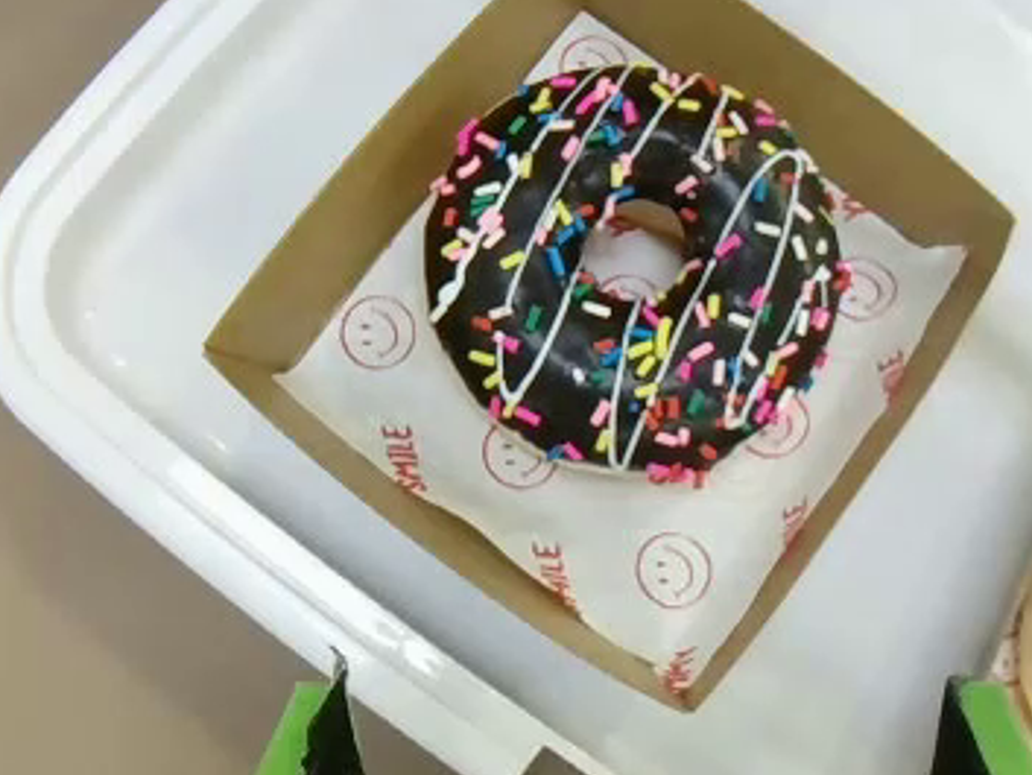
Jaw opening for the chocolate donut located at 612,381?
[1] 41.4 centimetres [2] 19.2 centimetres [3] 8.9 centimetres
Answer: [3] 8.9 centimetres
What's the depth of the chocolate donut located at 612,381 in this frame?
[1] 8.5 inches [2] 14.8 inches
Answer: [1] 8.5 inches
